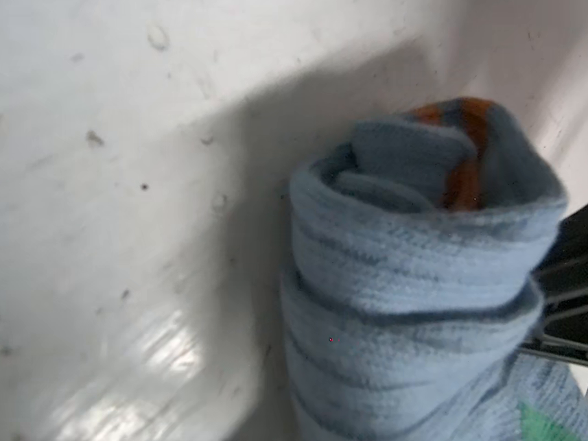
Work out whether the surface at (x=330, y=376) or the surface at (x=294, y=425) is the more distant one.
The surface at (x=294, y=425).
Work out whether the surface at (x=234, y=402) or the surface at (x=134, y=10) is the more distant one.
The surface at (x=234, y=402).
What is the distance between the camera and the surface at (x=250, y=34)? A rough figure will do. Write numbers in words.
Eighty-nine millimetres.
